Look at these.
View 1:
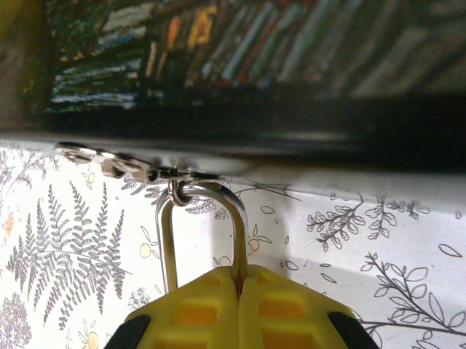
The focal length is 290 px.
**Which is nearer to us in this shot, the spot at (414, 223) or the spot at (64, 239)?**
the spot at (414, 223)

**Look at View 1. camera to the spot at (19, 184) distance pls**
~25.2 cm

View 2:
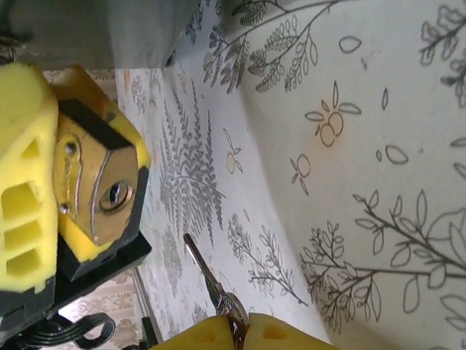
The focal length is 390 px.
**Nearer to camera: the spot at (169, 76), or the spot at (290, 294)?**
the spot at (290, 294)

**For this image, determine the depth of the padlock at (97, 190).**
~9.1 cm

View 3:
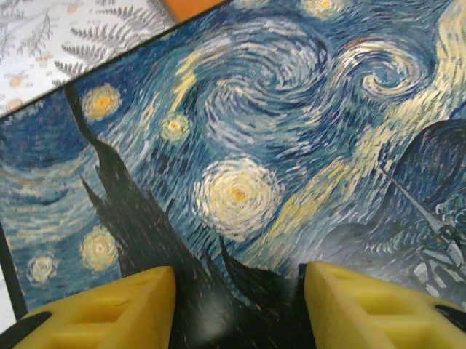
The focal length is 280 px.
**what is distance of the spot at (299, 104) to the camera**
~12.8 cm

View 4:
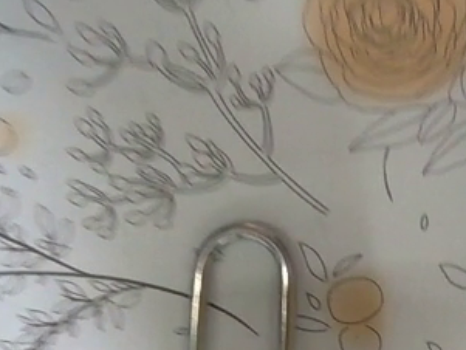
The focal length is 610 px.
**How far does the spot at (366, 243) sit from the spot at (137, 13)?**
~7.5 cm

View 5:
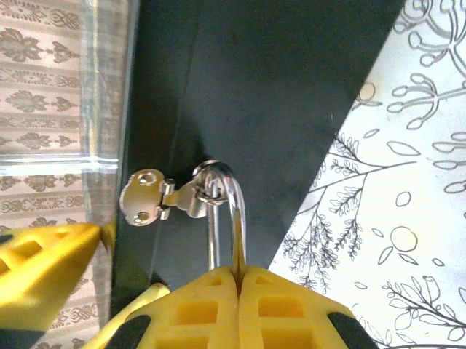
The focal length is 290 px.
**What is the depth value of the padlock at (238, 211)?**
~8.0 cm

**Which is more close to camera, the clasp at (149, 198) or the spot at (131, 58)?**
the spot at (131, 58)

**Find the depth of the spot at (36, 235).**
~13.2 cm

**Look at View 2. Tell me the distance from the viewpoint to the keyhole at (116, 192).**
~9.7 cm

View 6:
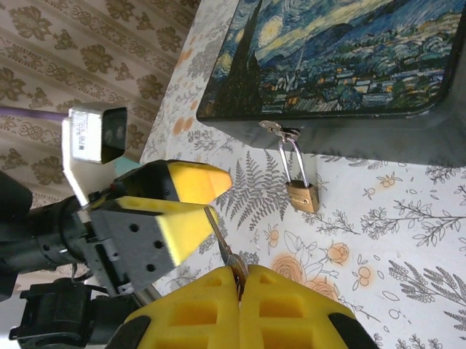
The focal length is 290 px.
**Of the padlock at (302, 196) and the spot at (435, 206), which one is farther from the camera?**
the padlock at (302, 196)

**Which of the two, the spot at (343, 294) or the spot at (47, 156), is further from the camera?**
the spot at (47, 156)

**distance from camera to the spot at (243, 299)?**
~7.0 cm

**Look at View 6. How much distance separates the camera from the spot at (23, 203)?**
~21.7 cm

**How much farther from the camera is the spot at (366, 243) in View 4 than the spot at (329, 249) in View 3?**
4.0 cm

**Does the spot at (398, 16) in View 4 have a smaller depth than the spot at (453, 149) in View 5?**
nope

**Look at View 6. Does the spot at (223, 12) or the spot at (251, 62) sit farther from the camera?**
the spot at (223, 12)

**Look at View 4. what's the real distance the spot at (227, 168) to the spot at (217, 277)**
~2.6 cm

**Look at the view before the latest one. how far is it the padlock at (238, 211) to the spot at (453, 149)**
~6.6 cm

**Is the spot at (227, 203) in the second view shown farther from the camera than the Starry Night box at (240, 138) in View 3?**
yep

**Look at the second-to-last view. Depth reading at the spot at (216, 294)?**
~7.2 cm

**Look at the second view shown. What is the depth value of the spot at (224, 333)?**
~7.8 cm

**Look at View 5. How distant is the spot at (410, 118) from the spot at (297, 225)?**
~7.1 cm

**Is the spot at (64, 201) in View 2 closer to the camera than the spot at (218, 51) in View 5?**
nope

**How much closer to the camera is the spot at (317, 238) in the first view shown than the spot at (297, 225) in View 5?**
3.7 cm

